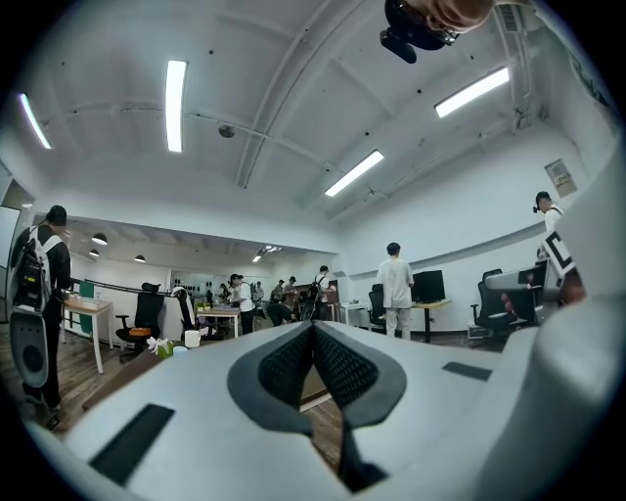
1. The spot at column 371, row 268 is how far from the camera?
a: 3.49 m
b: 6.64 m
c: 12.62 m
a
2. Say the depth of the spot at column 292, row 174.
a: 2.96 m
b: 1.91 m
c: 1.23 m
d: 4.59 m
a
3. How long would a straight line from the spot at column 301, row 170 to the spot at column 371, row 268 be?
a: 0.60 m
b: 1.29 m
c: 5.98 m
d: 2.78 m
d
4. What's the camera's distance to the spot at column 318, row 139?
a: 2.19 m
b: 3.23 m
a
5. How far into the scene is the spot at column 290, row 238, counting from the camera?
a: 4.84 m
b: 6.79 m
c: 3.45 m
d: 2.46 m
c
